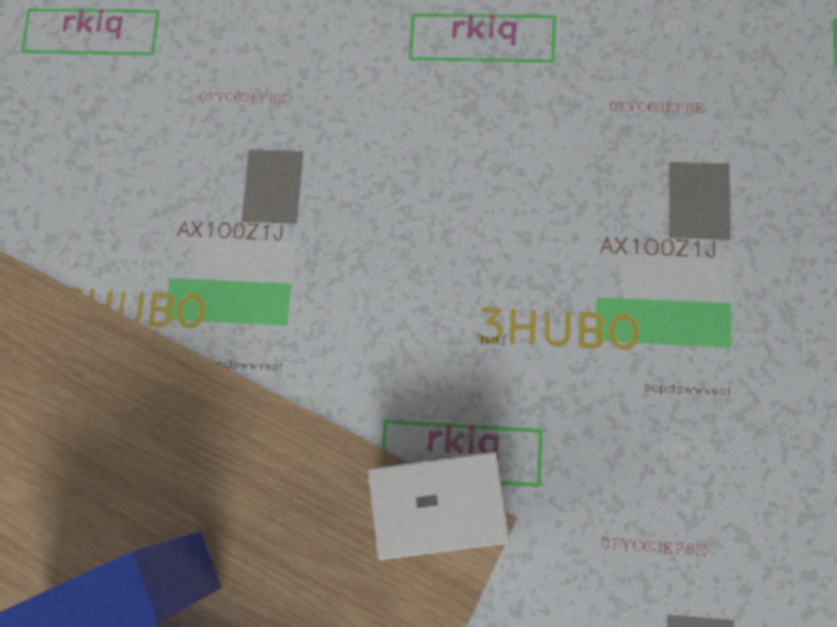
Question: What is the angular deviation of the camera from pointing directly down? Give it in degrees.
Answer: about 11 deg

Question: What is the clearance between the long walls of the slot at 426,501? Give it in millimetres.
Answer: about 5 millimetres

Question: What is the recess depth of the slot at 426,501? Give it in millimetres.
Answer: about 6 millimetres

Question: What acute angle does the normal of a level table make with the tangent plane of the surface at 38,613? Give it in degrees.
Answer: about 90 deg

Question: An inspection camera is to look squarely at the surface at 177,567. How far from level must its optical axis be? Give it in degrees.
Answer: about 0 deg

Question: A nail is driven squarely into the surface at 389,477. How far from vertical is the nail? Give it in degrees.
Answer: about 0 deg

